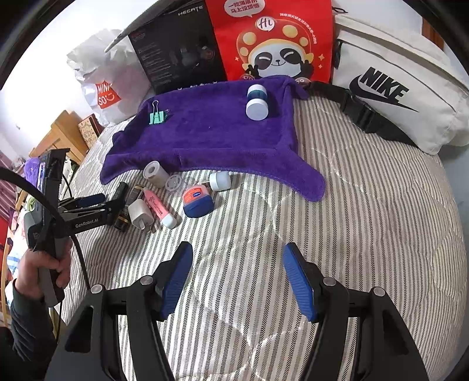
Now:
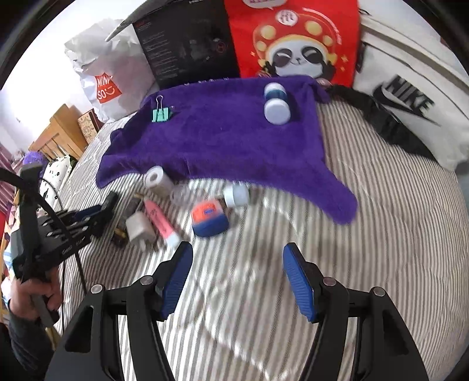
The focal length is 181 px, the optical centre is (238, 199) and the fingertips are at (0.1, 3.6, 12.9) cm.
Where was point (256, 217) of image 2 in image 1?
[236, 197]
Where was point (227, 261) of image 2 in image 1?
[212, 236]
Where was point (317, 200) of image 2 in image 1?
[289, 182]
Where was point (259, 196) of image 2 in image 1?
[240, 180]
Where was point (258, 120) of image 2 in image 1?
[241, 118]
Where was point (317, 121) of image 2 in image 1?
[292, 115]
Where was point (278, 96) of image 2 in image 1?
[258, 96]
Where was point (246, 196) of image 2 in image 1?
[227, 180]
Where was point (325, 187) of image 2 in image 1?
[296, 171]
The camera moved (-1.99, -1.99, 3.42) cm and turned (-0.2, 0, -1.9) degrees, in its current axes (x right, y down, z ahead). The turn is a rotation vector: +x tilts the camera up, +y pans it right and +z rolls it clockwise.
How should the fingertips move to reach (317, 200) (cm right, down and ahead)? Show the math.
Match in image 1: (289, 182)
Lens distortion: too large to triangulate
Depth ≈ 17.1 cm
Right of the camera ≈ 8.0 cm
Down from the camera ≈ 0.2 cm
From the fingertips = (right, down, depth) − fingertips = (8.0, 0.2, 17.1) − (0.1, 3.6, 12.9) = (7.9, -3.4, 4.2) cm
If I closed now, would that point be between the fingertips? no
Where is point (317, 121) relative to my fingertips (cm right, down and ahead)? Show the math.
Match in image 1: (292, 115)
Lens distortion: too large to triangulate
Depth ≈ 19.4 cm
Right of the camera ≈ 9.9 cm
Down from the camera ≈ -9.7 cm
From the fingertips = (right, down, depth) − fingertips = (9.9, -9.7, 19.4) − (0.1, 3.6, 12.9) = (9.8, -13.3, 6.5) cm
If I closed now, would that point be between the fingertips? no
